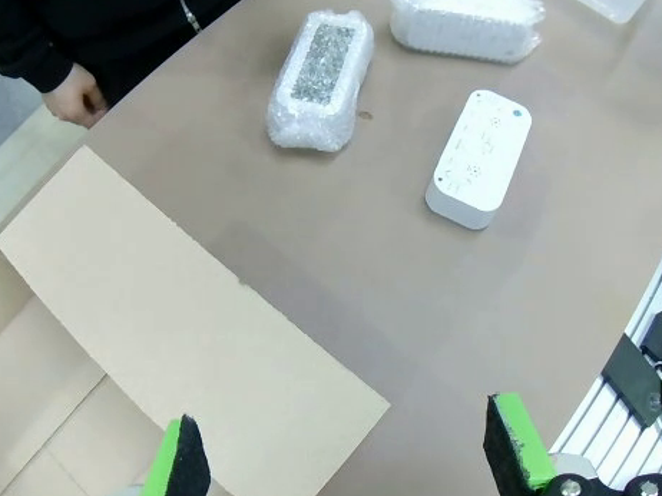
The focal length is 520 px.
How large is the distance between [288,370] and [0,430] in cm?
33.3

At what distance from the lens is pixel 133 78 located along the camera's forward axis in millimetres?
707

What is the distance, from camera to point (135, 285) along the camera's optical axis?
377 millimetres

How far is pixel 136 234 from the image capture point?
0.392m

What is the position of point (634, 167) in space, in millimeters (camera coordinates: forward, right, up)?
(533, 356, 98)

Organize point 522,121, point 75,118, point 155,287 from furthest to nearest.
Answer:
point 75,118, point 522,121, point 155,287

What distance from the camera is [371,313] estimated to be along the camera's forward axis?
479 mm

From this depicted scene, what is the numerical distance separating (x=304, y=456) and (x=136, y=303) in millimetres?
169

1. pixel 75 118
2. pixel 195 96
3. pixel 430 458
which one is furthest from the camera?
pixel 75 118

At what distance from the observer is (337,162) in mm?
533

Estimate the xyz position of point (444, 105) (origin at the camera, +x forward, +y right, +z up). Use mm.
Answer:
(558, 128, 160)

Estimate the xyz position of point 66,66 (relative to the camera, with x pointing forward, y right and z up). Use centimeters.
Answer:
(62.6, -36.4, 25.6)

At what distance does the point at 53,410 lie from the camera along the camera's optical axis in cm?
44.1

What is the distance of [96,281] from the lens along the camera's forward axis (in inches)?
14.90

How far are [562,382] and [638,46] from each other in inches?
19.10

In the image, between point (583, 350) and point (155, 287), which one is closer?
point (155, 287)

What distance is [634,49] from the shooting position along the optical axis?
598mm

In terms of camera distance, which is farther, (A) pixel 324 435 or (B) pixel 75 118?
(B) pixel 75 118

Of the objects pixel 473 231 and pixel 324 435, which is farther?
pixel 473 231

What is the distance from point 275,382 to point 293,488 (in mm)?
76

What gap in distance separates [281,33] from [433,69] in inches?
7.42

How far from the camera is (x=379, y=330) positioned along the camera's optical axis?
0.473 meters

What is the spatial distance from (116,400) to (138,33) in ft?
1.581
